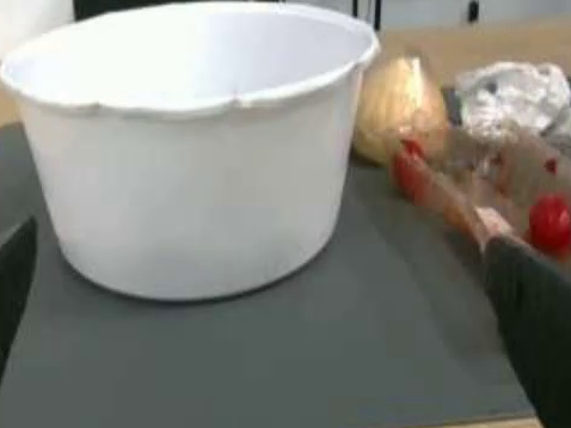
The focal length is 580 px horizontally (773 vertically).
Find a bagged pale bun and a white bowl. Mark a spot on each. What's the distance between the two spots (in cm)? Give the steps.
Bagged pale bun: at (403, 102), depth ≈ 43.0 cm
White bowl: at (188, 126), depth ≈ 26.8 cm
Difference in the image plane ≈ 15.7 cm
Depth difference = 43.0 - 26.8 = 16.2 cm
Total distance = sqrt(difference in the image plane^2 + depth difference^2) = sqrt(15.7^2 + 16.2^2) = 22.6 cm
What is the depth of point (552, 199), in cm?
32.9
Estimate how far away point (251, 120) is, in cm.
27.3
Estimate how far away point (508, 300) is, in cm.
11.3
